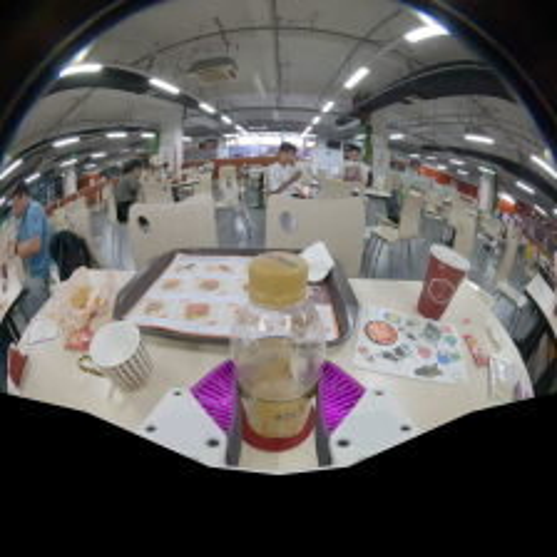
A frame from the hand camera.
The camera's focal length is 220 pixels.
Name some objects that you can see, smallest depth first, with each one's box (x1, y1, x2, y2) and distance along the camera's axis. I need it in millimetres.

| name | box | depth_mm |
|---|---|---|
| striped white mug | [77, 321, 152, 393] | 208 |
| red paper cup | [418, 244, 470, 321] | 282 |
| colorful printed paper sheet | [353, 306, 467, 383] | 295 |
| dark brown serving tray | [114, 249, 358, 346] | 355 |
| colorful printed paper sheet | [124, 254, 341, 341] | 378 |
| crumpled white napkin | [301, 241, 333, 281] | 443 |
| beige chair | [129, 194, 219, 269] | 657 |
| beige chair | [266, 194, 366, 278] | 674 |
| beige chair | [318, 179, 366, 199] | 1468 |
| beige chair | [366, 191, 423, 276] | 1617 |
| beige chair | [142, 182, 174, 204] | 1769 |
| beige chair | [216, 167, 251, 239] | 2470 |
| beige chair | [194, 172, 214, 196] | 3123 |

